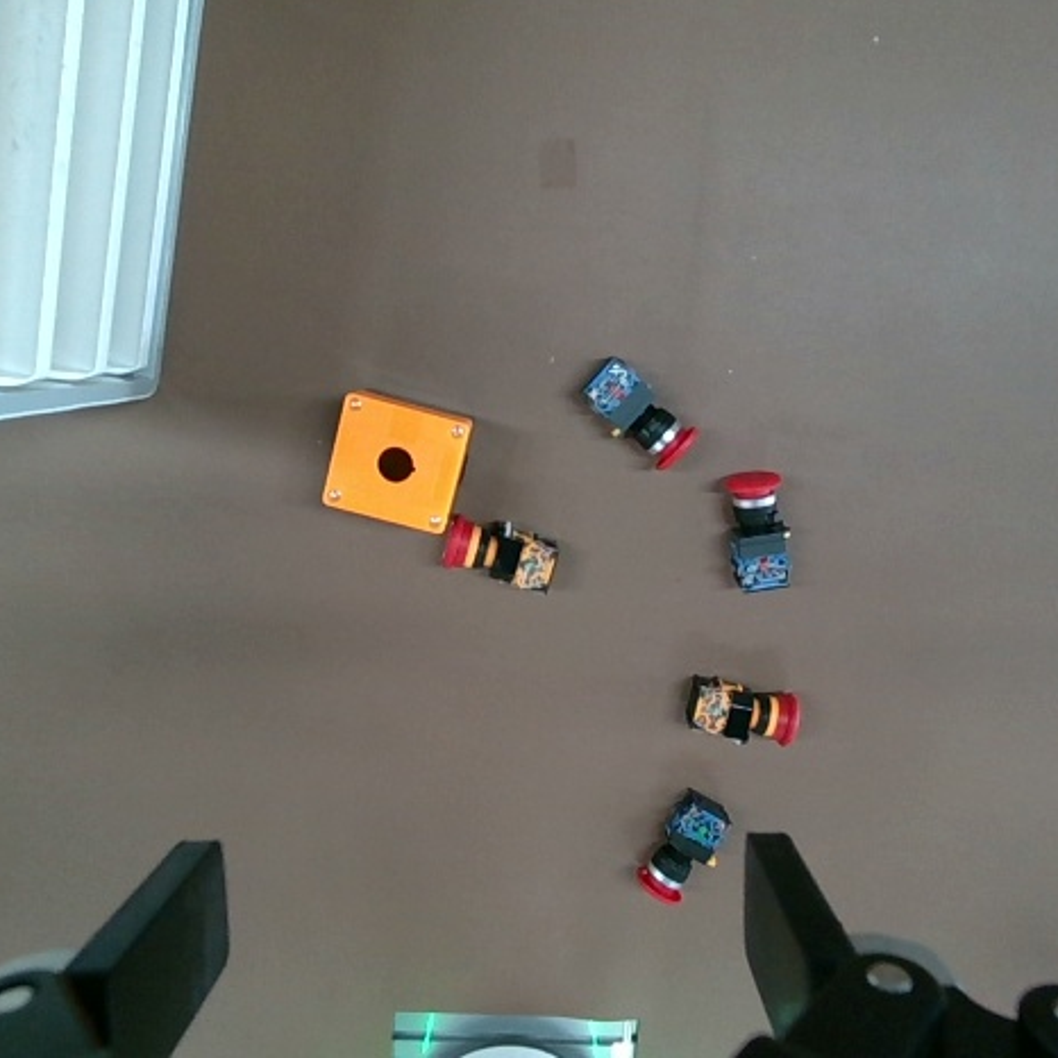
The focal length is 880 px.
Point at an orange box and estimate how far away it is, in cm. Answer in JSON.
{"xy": [398, 455], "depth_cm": 54.7}
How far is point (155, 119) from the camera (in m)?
0.523
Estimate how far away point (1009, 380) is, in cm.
60.0
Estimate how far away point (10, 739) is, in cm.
64.0
